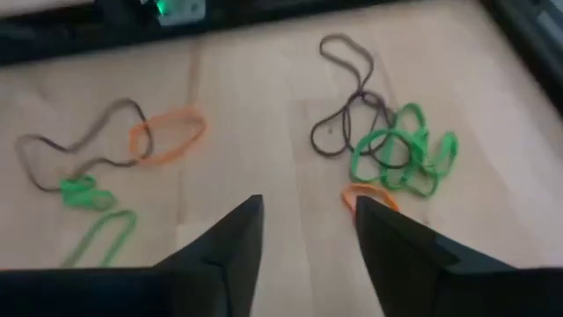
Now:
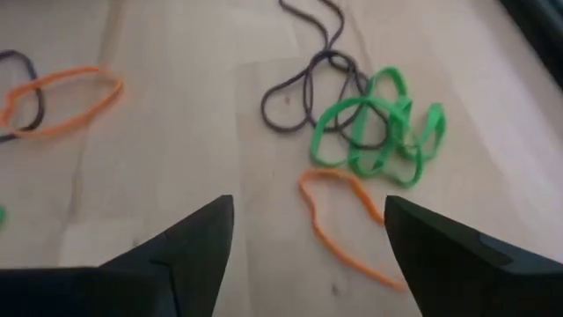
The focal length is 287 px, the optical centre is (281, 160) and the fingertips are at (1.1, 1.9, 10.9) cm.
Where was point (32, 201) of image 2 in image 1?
[152, 208]
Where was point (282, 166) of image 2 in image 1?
[329, 183]
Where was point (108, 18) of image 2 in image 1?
[190, 68]
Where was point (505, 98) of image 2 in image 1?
[511, 126]
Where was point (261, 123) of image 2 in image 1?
[311, 149]
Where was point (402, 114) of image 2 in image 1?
[421, 141]
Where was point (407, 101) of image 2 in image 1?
[425, 131]
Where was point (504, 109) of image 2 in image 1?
[510, 135]
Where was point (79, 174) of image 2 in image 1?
[181, 190]
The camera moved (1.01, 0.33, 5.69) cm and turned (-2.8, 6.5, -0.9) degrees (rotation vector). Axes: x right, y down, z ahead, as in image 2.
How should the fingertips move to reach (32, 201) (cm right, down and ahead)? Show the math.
In image 1: (152, 208)
Lens distortion: small
With the camera's turn undone = (152, 208) rotated by (2.8, -6.5, 0.9) degrees = (111, 194)
Disparity in x = 111 - 32 = 79 px
Pixels from centre = 111 - 281 = -170 px
Depth = (focal length * move right - pixels from centre * move ahead) / disparity = (287 * 1.01 - (-170) * 5.69) / 79 = (289.87 - (-967.3)) / 79 = 1257.17 / 79 = 15.9 cm
Right of the camera ≈ -14.0 cm
Down from the camera ≈ 2.3 cm
Offset = (right, down, depth) - fingertips = (-14.0, 2.3, 15.9) - (1.1, 1.9, 10.9) = (-15.1, 0.4, 5.0) cm
Is that point where the fingertips would close? no
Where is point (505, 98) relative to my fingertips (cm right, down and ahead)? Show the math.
In image 1: (511, 126)
Lens distortion: small
With the camera's turn undone = (511, 126) rotated by (2.8, -6.5, 0.9) degrees = (464, 118)
Disparity in x = 464 - 505 = -41 px
Pixels from centre = 464 - 281 = 183 px
Depth = (focal length * move right - pixels from centre * move ahead) / disparity = (287 * 1.01 - 183 * 5.69) / (-41) = (289.87 - 1041.27) / (-41) = -751.4 / (-41) = 18.3 cm
Right of the camera ≈ 14.5 cm
Down from the camera ≈ -4.0 cm
Offset = (right, down, depth) - fingertips = (14.5, -4.0, 18.3) - (1.1, 1.9, 10.9) = (13.4, -5.9, 7.4) cm
Is that point where the fingertips would close? no
